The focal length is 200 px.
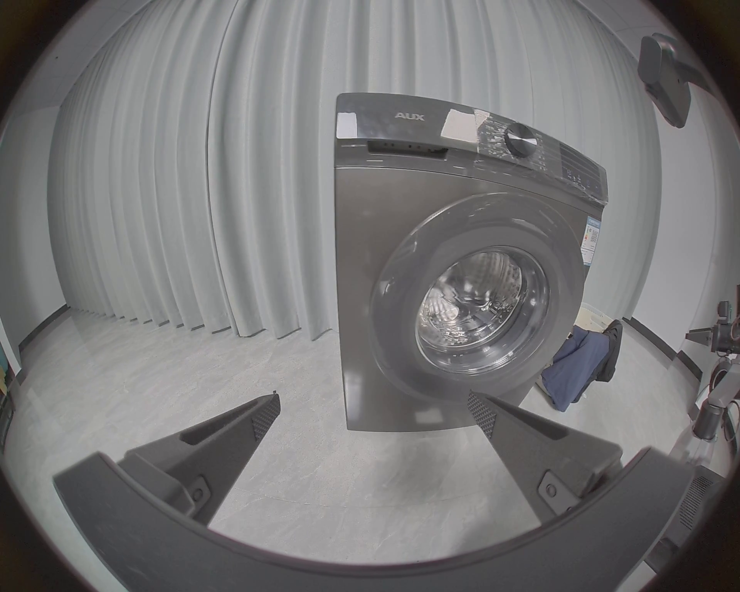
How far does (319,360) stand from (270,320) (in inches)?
12.72

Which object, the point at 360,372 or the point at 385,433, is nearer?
the point at 360,372

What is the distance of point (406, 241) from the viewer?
0.285 metres

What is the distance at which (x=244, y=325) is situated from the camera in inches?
37.06

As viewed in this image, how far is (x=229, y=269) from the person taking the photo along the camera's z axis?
0.812 m

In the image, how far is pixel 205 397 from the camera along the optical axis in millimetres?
613

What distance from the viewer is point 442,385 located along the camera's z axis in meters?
0.457

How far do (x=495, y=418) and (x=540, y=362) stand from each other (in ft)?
1.613

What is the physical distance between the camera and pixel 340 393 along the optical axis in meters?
0.724

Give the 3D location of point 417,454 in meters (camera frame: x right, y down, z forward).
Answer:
(0.150, 0.490, 0.512)

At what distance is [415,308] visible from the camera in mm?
352

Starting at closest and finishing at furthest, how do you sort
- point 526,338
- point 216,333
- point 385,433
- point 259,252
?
point 526,338 < point 385,433 < point 259,252 < point 216,333

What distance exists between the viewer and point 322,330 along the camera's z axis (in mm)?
1024

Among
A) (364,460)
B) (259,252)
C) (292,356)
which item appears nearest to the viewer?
(364,460)

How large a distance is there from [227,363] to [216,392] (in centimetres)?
17.7

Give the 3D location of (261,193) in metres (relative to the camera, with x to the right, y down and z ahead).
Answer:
(-0.447, -0.425, 0.715)

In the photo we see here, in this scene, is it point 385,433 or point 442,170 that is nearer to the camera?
point 442,170

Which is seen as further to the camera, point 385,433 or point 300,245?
point 300,245

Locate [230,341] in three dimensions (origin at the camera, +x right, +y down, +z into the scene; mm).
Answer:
(-755, 249, 942)

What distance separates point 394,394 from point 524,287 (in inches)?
15.97

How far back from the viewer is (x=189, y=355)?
802 mm

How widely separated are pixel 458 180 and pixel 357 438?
0.723 meters

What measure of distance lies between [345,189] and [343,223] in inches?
2.11
